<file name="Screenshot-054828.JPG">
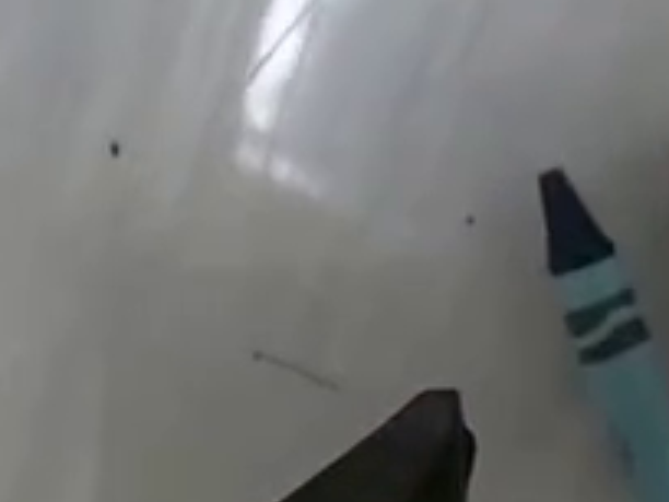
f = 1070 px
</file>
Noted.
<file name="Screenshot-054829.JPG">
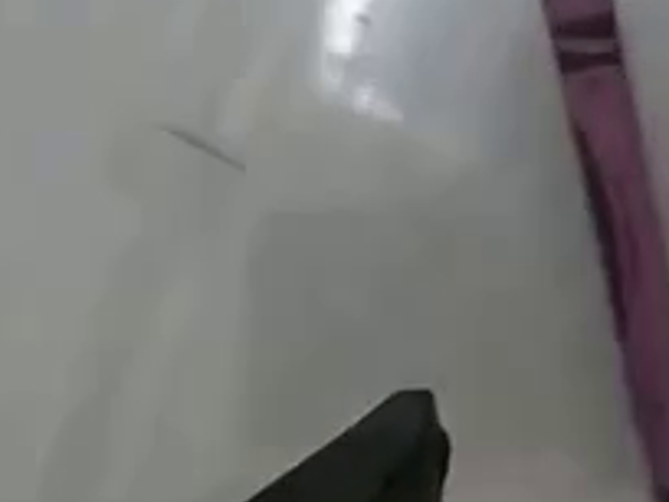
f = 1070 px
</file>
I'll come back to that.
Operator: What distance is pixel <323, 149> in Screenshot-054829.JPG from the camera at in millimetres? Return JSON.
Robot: {"value_mm": 130}
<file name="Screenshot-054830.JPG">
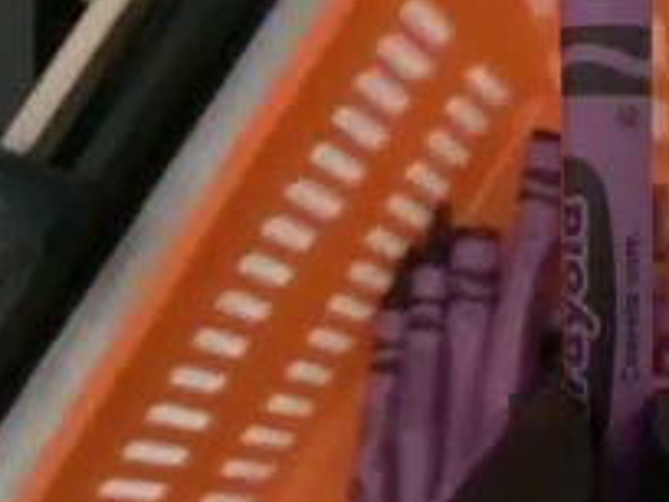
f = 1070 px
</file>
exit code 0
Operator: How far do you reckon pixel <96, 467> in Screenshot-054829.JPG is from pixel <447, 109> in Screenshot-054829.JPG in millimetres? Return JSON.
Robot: {"value_mm": 63}
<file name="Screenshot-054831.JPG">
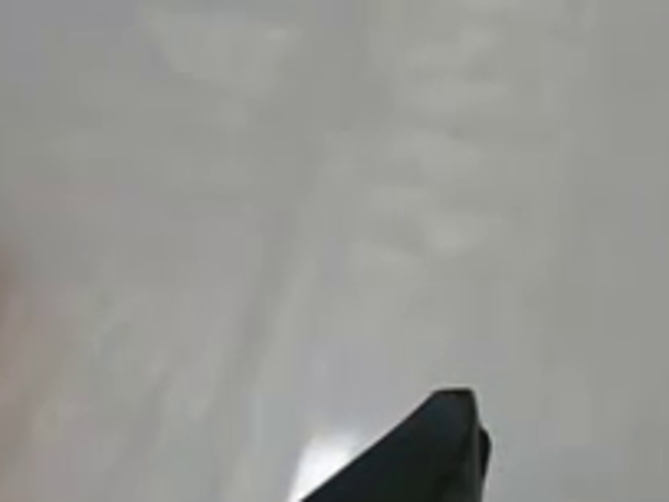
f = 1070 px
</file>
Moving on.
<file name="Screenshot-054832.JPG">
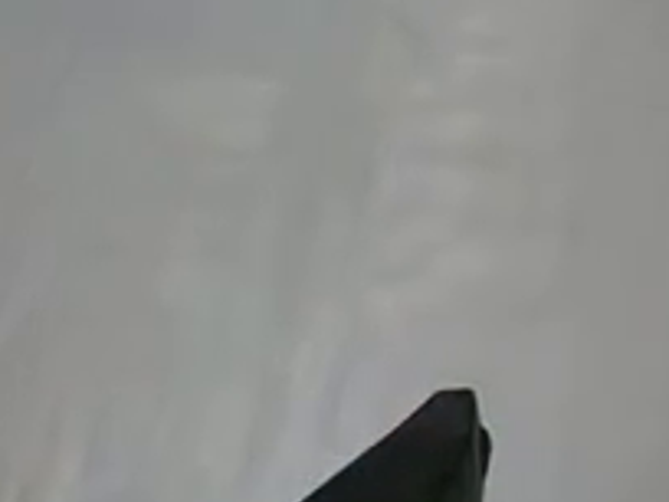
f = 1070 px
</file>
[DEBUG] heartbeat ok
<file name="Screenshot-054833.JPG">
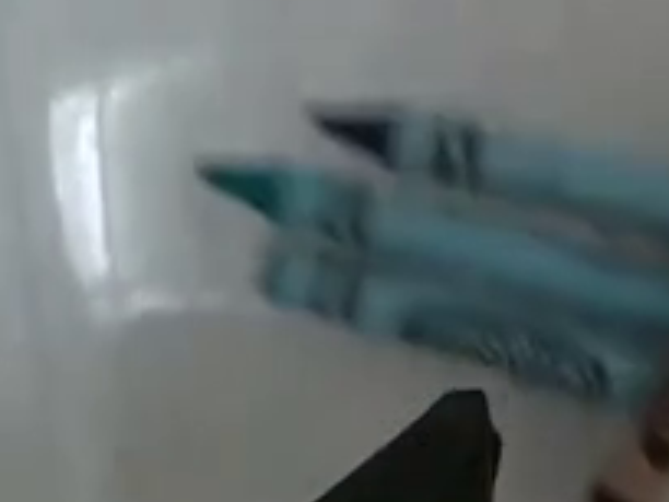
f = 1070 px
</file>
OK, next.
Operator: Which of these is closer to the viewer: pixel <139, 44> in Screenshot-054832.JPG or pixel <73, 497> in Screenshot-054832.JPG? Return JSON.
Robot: {"value": "pixel <73, 497> in Screenshot-054832.JPG"}
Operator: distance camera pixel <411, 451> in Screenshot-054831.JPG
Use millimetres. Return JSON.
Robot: {"value_mm": 91}
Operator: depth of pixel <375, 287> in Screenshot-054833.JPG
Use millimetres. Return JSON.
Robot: {"value_mm": 116}
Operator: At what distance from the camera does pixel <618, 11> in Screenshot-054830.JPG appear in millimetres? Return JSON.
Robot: {"value_mm": 91}
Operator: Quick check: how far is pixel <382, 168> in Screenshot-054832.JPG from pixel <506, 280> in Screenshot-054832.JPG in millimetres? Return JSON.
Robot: {"value_mm": 42}
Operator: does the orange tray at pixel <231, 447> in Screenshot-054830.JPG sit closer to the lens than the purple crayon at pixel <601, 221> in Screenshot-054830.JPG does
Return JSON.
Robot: {"value": false}
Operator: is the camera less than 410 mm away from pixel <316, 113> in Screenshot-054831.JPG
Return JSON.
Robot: {"value": true}
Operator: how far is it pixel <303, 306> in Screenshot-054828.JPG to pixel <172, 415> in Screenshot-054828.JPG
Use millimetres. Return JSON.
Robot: {"value_mm": 19}
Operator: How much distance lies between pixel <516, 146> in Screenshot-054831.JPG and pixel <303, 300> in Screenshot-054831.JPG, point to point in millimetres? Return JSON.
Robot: {"value_mm": 64}
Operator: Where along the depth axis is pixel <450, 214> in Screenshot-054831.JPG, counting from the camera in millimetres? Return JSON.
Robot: {"value_mm": 254}
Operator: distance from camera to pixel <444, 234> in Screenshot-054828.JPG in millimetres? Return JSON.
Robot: {"value_mm": 117}
